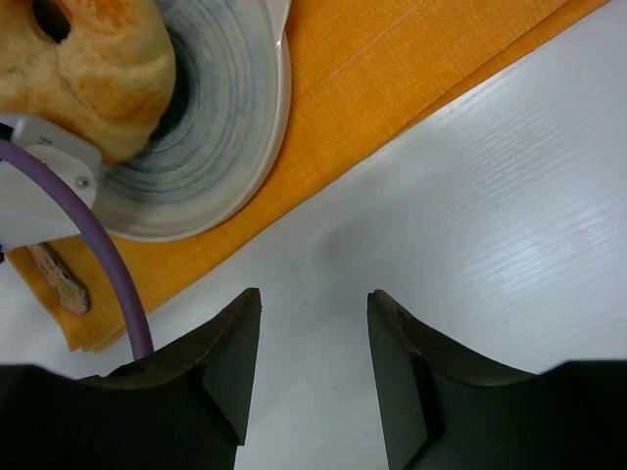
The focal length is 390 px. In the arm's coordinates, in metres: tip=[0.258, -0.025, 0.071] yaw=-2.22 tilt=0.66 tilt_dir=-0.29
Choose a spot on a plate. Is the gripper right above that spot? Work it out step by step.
Plate: at (208, 159)
Spot straight below the gripper: (353, 241)
Offset right in the image ≈ -0.085 m
Offset up in the image ≈ 0.048 m
Image right, in the arm's axes = (cos(yaw), sin(yaw)) = (cos(-2.22), sin(-2.22)) = (-0.605, -0.797)
Image up, in the arm's axes = (-sin(yaw), cos(yaw)) = (0.797, -0.605)
Move = offset right × image right + offset up × image up = -0.085 × (-0.605, -0.797) + 0.048 × (0.797, -0.605) = (0.090, 0.039) m
New position = tip + move = (0.258, -0.025) + (0.090, 0.039) = (0.348, 0.014) m
Distance to move = √(0.090² + 0.039²) = 0.098 m
Lined up (within 0.02 m)? 0.098 ≥ 0.02, so no
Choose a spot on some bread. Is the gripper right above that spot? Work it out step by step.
Bread: at (101, 83)
Spot straight below the gripper: (353, 241)
Offset right in the image ≈ -0.107 m
Offset up in the image ≈ 0.085 m
Image right, in the arm's axes = (cos(yaw), sin(yaw)) = (cos(-2.22), sin(-2.22)) = (-0.605, -0.797)
Image up, in the arm's axes = (-sin(yaw), cos(yaw)) = (0.797, -0.605)
Move = offset right × image right + offset up × image up = -0.107 × (-0.605, -0.797) + 0.085 × (0.797, -0.605) = (0.132, 0.034) m
New position = tip + move = (0.258, -0.025) + (0.132, 0.034) = (0.390, 0.009) m
Distance to move = √(0.132² + 0.034²) = 0.136 m
Lined up (within 0.02 m)? 0.136 ≥ 0.02, so no
